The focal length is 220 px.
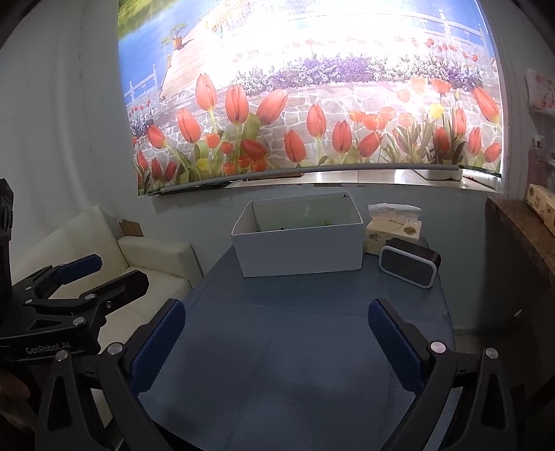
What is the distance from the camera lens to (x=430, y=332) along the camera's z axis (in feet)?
0.957

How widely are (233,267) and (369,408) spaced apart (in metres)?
0.460

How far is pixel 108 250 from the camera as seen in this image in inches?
41.81

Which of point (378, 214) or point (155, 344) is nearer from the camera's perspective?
point (155, 344)

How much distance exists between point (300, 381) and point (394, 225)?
39.4 cm

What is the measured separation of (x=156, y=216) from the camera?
1039mm

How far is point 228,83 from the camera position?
1.912ft

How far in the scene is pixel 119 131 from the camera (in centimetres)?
86.5

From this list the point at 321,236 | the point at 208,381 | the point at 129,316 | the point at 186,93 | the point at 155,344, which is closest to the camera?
the point at 155,344

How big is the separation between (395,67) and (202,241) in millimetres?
1012

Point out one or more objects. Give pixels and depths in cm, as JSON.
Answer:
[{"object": "box", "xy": [298, 249], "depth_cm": 47.7}, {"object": "small speaker", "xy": [409, 263], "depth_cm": 39.9}]

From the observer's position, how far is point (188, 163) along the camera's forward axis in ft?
2.494

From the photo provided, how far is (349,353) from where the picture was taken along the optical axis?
304mm

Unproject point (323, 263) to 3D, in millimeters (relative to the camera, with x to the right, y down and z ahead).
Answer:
(103, 86, 489)

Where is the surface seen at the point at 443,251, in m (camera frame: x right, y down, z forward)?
(0.584, 0.083, 0.619)

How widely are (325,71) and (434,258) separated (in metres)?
0.545

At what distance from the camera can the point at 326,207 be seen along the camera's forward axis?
637mm

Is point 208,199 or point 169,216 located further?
point 169,216
